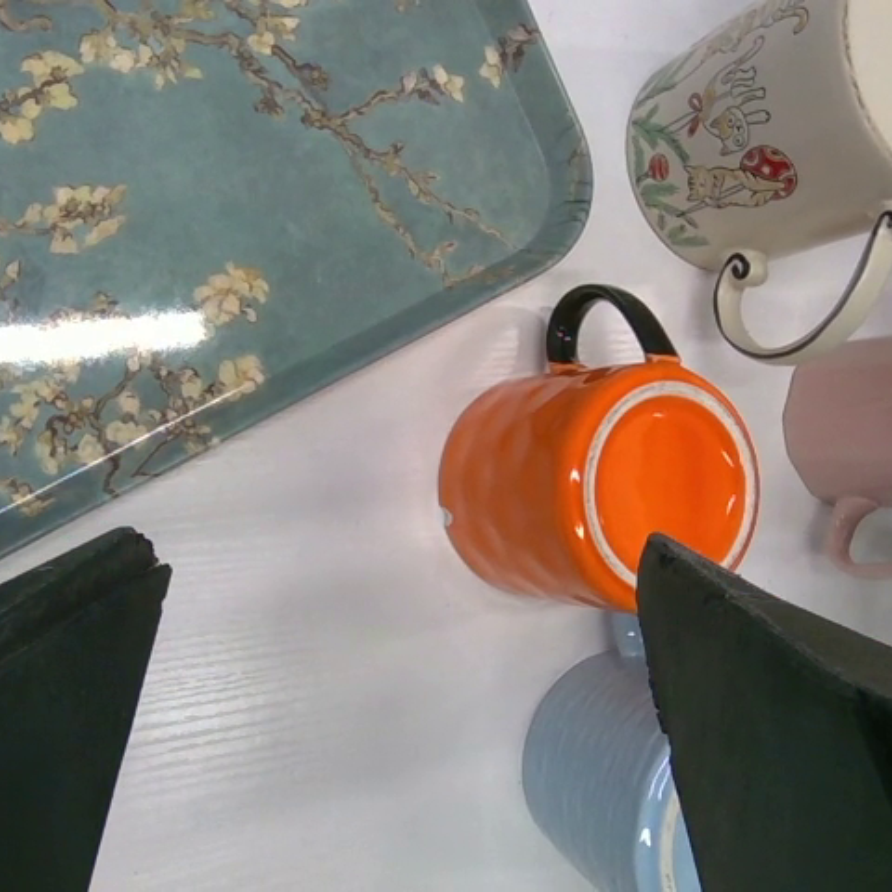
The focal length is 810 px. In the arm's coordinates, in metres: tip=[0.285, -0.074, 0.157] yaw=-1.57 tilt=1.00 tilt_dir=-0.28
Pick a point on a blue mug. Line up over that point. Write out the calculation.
Blue mug: at (597, 753)
Spot straight below the gripper: (247, 521)
Gap right in the image ~ 0.118 m
Gap up in the image ~ -0.083 m
Image right, in the arm's axes = (cos(yaw), sin(yaw)) = (cos(-1.57), sin(-1.57)) = (0.001, -1.000)
Image up, in the arm's axes = (-sin(yaw), cos(yaw)) = (1.000, 0.001)
Move = gap right * image right + gap up * image up = 0.118 * (0.001, -1.000) + (-0.083) * (1.000, 0.001) = (-0.083, -0.118) m
Target = tip + move = (0.285, -0.074) + (-0.083, -0.118) = (0.202, -0.192) m
Distance to move = sqrt((-0.083)**2 + (-0.118)**2) = 0.144 m
Lined up already (within 0.02 m)? 0.144 >= 0.02, so no
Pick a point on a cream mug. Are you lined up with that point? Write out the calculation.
Cream mug: at (833, 119)
Spot straight below the gripper: (247, 521)
Gap right in the image ~ 0.176 m
Gap up in the image ~ 0.136 m
Image right, in the arm's axes = (cos(yaw), sin(yaw)) = (cos(-1.57), sin(-1.57)) = (0.001, -1.000)
Image up, in the arm's axes = (-sin(yaw), cos(yaw)) = (1.000, 0.001)
Move = gap right * image right + gap up * image up = 0.176 * (0.001, -1.000) + 0.136 * (1.000, 0.001) = (0.136, -0.176) m
Target = tip + move = (0.285, -0.074) + (0.136, -0.176) = (0.421, -0.250) m
Distance to move = sqrt(0.136**2 + (-0.176)**2) = 0.222 m
Lined up (within 0.02 m)? 0.222 >= 0.02, so no
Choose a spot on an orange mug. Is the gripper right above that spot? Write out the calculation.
Orange mug: at (597, 456)
Spot straight below the gripper: (247, 521)
Gap right in the image ~ 0.091 m
Gap up in the image ~ 0.021 m
Image right, in the arm's axes = (cos(yaw), sin(yaw)) = (cos(-1.57), sin(-1.57)) = (0.001, -1.000)
Image up, in the arm's axes = (-sin(yaw), cos(yaw)) = (1.000, 0.001)
Move = gap right * image right + gap up * image up = 0.091 * (0.001, -1.000) + 0.021 * (1.000, 0.001) = (0.021, -0.091) m
Target = tip + move = (0.285, -0.074) + (0.021, -0.091) = (0.306, -0.165) m
Distance to move = sqrt(0.021**2 + (-0.091)**2) = 0.093 m
Lined up (within 0.02 m)? 0.093 >= 0.02, so no
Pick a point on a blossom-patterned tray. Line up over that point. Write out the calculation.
Blossom-patterned tray: at (28, 231)
Spot straight below the gripper: (247, 521)
Gap right in the image ~ -0.073 m
Gap up in the image ~ 0.094 m
Image right, in the arm's axes = (cos(yaw), sin(yaw)) = (cos(-1.57), sin(-1.57)) = (0.001, -1.000)
Image up, in the arm's axes = (-sin(yaw), cos(yaw)) = (1.000, 0.001)
Move = gap right * image right + gap up * image up = -0.073 * (0.001, -1.000) + 0.094 * (1.000, 0.001) = (0.094, 0.073) m
Target = tip + move = (0.285, -0.074) + (0.094, 0.073) = (0.379, -0.001) m
Distance to move = sqrt(0.094**2 + 0.073**2) = 0.119 m
Lined up already (within 0.02 m)? 0.119 >= 0.02, so no
